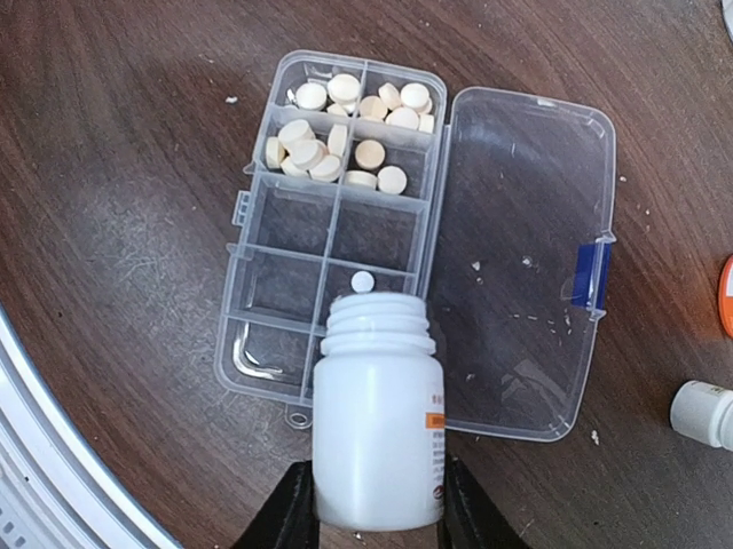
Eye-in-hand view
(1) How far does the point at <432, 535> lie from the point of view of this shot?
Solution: 0.146 meters
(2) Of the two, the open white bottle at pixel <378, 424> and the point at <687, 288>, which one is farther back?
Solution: the point at <687, 288>
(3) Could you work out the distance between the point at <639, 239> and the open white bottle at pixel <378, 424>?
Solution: 0.158 meters
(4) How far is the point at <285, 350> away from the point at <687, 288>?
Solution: 0.203 meters
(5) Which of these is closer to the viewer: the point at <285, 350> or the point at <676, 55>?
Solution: the point at <285, 350>
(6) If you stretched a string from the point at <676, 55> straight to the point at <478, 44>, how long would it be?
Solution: 0.146 meters
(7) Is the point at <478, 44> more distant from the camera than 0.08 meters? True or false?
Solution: true
